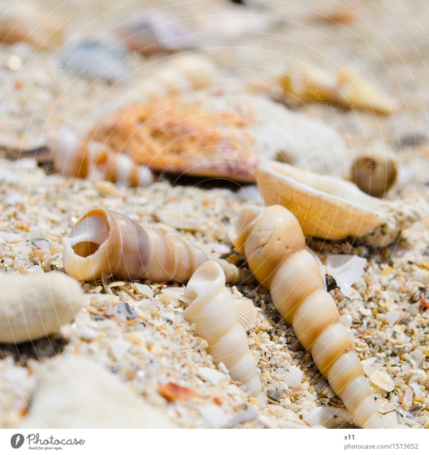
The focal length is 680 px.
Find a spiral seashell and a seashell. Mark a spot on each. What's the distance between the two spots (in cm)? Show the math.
Spiral seashell: pixel (304, 301), depth ≈ 11.1 cm
Seashell: pixel (221, 136), depth ≈ 15.1 cm
Difference in the image plane ≈ 3.5 cm
Depth difference = 15.1 - 11.1 = 4.0 cm
Total distance = sqrt(difference in the image plane^2 + depth difference^2) = sqrt(3.5^2 + 4.0^2) = 5.3 cm
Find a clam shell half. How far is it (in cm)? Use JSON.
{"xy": [319, 201], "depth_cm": 12.3}
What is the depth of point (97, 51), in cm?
19.1
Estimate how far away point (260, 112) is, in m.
0.164
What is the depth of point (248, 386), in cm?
10.3
